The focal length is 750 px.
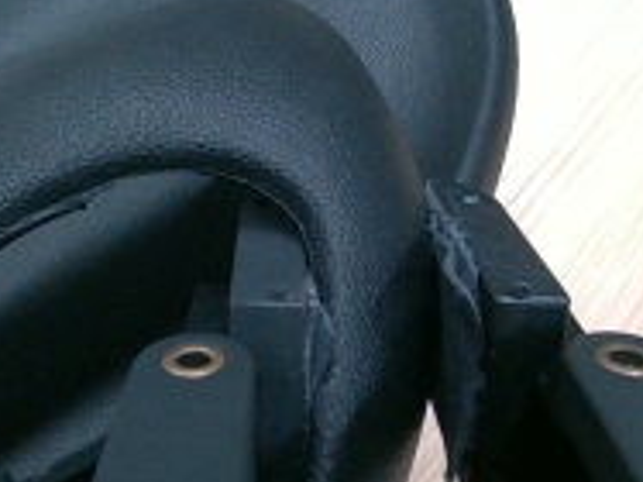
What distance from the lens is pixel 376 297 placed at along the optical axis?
0.244 feet

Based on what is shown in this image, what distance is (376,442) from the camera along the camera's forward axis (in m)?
0.08

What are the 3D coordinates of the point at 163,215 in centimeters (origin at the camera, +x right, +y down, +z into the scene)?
(-2.2, -0.4, 10.5)

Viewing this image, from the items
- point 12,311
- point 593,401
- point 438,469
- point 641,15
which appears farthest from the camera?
point 641,15

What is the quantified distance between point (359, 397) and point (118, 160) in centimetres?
3.3

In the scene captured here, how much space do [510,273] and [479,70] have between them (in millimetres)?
70

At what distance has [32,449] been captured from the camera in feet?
0.35

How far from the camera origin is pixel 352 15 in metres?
0.14

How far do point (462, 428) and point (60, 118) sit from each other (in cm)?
5.0

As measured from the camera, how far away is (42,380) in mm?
106

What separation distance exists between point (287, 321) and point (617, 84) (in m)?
0.18

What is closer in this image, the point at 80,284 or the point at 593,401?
the point at 593,401

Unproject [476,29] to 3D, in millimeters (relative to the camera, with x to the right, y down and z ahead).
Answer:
(28, -38, 136)

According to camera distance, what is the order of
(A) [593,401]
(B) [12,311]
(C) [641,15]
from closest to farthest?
(A) [593,401], (B) [12,311], (C) [641,15]

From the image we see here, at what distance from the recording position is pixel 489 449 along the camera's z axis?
0.242ft

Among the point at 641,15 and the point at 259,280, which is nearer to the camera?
the point at 259,280

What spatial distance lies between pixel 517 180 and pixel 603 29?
2.33 inches

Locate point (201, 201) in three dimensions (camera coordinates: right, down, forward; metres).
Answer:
(-0.017, -0.006, 0.104)

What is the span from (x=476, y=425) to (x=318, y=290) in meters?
0.02

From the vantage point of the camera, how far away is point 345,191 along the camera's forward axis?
75 mm

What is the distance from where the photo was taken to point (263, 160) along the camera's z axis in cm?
7.4

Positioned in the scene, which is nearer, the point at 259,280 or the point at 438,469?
the point at 259,280

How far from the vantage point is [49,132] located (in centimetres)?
7.1
